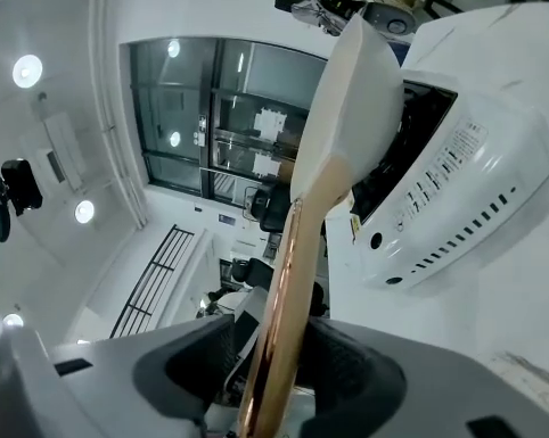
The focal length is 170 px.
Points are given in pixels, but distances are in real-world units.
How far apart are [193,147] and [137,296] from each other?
12.261 feet

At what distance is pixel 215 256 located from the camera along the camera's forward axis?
222.74 inches

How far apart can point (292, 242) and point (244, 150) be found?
3.542m

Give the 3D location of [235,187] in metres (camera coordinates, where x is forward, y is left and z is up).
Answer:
(4.036, 0.937, 0.769)

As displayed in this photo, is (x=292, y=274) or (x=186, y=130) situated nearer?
(x=292, y=274)

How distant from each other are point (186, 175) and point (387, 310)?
4678 millimetres

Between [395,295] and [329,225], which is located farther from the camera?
[329,225]

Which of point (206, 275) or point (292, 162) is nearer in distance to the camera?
point (292, 162)

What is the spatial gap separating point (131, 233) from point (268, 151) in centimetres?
452.4

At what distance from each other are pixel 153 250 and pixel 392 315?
17.369ft

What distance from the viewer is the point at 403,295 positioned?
0.201 m

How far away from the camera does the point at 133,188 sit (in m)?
3.688

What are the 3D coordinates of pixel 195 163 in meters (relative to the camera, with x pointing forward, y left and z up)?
(3.700, 1.819, 1.311)

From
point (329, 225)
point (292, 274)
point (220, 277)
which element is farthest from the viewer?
point (220, 277)

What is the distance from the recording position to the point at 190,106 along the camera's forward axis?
9.336ft

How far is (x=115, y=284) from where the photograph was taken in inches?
124.40

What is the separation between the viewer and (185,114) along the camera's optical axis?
296.5 centimetres

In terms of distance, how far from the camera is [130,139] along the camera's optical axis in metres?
3.020

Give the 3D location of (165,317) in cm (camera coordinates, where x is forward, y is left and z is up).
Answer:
(297.6, 235.3, -210.5)

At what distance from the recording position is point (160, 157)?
362.5cm

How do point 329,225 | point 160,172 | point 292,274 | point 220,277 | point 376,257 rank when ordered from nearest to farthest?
point 292,274 < point 376,257 < point 329,225 < point 160,172 < point 220,277

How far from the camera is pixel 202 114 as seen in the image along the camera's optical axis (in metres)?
2.839

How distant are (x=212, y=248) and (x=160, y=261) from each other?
1.629 m
